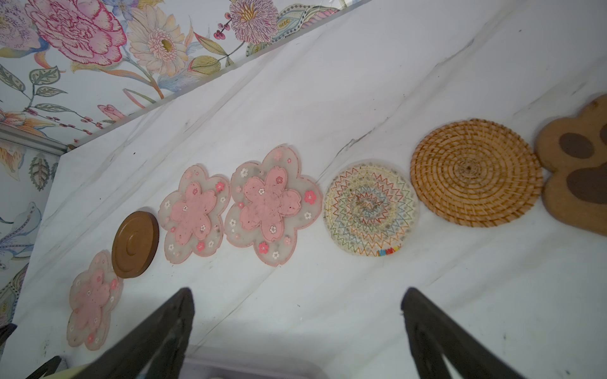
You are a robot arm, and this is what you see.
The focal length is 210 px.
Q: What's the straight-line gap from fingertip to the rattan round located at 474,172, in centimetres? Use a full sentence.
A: The gap from the gripper tips to the rattan round located at 474,172 is around 22.6 centimeters.
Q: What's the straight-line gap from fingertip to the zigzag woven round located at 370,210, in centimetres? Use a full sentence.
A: The gap from the gripper tips to the zigzag woven round located at 370,210 is around 17.4 centimeters.
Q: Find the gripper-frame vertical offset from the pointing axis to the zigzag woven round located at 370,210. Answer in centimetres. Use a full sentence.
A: In the end effector's frame, the vertical correction needed to align with the zigzag woven round located at 370,210 is 5.2 centimeters down.
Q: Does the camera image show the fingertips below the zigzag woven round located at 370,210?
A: Yes.
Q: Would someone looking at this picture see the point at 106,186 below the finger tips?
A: No.
